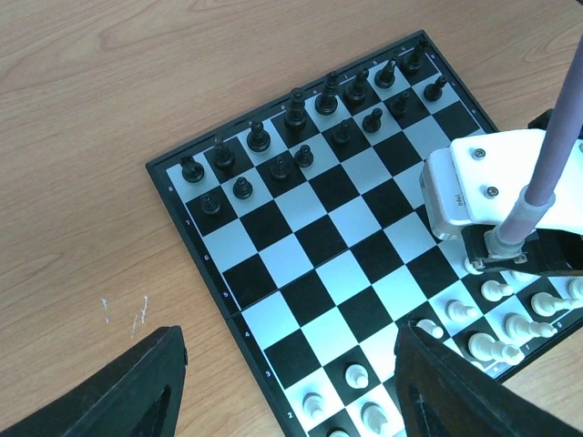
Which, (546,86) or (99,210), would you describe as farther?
(546,86)

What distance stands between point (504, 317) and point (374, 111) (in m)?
0.19

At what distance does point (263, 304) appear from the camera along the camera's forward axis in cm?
26.7

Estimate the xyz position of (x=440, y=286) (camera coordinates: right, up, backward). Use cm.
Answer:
(11.8, -5.1, -27.4)

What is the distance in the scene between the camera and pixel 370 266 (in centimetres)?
27.6

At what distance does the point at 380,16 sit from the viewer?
0.35 metres

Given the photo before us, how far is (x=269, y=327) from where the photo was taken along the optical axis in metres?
0.26

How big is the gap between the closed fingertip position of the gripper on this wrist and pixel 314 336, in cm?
17.6

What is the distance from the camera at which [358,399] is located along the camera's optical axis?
0.25m

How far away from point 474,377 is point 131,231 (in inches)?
11.03

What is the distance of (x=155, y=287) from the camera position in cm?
28.2

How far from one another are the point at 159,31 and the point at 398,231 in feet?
0.95

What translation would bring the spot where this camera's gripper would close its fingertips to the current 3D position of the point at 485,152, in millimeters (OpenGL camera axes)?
(90, 66, -68)

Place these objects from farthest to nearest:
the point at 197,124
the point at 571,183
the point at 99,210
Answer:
the point at 197,124 → the point at 99,210 → the point at 571,183

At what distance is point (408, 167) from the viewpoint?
29.7 cm

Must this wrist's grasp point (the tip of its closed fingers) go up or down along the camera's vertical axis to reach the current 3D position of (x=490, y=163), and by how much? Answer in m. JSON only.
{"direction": "up", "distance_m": 0.060}

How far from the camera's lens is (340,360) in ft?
0.85

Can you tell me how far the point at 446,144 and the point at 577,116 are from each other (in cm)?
22.0

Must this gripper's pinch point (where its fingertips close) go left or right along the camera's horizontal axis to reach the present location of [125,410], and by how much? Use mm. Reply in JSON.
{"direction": "left", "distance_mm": 31}

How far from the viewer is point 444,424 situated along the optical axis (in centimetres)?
7.2

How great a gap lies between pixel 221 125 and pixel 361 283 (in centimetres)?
18.1

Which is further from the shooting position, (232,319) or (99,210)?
(99,210)

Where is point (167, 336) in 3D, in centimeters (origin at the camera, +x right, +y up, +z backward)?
(-3.0, -2.8, -8.7)

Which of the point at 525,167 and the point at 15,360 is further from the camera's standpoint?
the point at 15,360

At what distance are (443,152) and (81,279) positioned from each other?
0.904ft

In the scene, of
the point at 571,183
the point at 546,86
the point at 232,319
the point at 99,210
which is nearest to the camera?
the point at 571,183

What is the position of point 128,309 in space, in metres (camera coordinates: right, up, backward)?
(-0.125, -0.070, -0.277)
